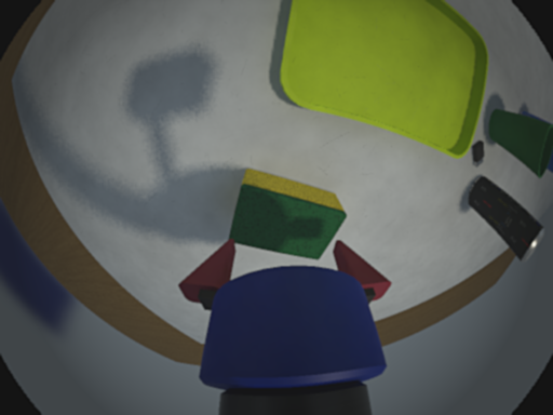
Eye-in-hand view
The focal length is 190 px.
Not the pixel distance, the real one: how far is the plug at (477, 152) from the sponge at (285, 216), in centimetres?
25.6

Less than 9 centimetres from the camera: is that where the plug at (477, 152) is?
No.

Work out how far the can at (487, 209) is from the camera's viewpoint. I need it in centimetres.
14.6

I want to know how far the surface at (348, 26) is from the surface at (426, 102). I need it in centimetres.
9.9

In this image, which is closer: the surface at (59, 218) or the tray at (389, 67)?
tray at (389, 67)

